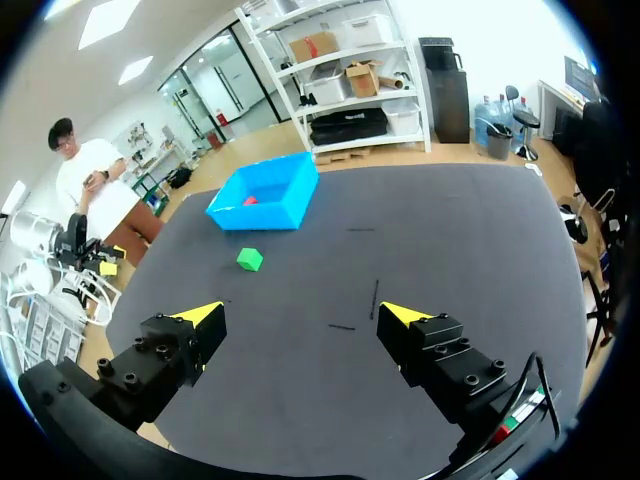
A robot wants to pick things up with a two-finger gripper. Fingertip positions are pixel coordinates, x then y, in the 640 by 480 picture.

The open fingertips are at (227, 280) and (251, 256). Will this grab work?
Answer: No

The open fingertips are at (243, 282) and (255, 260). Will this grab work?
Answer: No

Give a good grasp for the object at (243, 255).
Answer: [[238, 270], [266, 251]]

